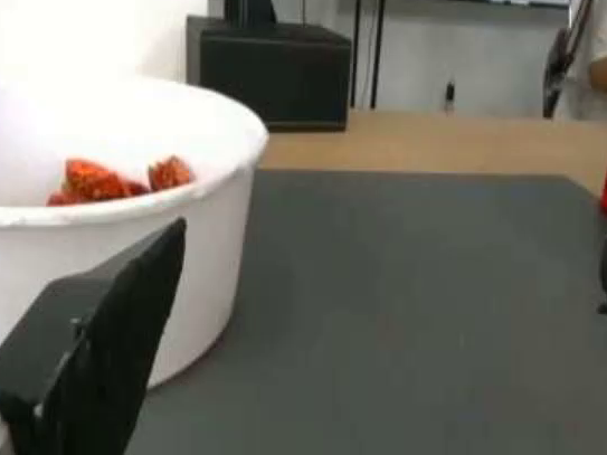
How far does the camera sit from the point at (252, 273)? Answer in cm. 40.8cm
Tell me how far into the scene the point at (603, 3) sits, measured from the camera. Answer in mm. 2067mm
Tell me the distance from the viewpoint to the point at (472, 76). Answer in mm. 3358mm
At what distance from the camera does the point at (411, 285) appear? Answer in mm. 410mm
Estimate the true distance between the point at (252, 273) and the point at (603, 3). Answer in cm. 218.3cm
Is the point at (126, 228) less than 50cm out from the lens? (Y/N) Y
